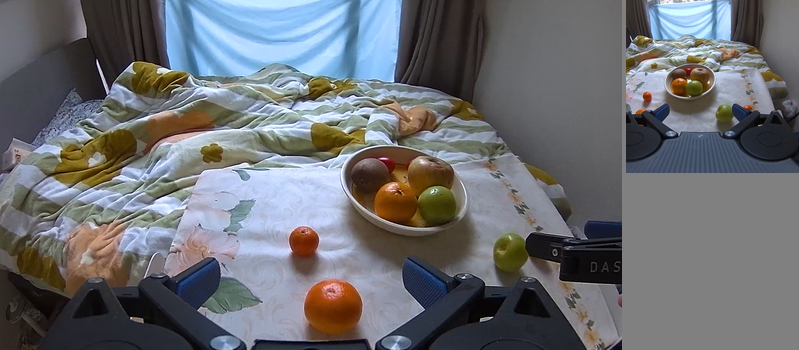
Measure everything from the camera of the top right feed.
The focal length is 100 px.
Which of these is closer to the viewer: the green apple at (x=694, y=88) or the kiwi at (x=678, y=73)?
The green apple.
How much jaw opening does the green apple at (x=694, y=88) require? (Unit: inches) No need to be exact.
2 in.
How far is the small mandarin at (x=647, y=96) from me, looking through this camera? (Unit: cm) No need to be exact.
33 cm.
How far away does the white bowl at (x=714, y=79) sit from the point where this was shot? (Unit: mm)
374 mm.
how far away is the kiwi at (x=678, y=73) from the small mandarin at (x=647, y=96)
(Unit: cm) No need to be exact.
15 cm.
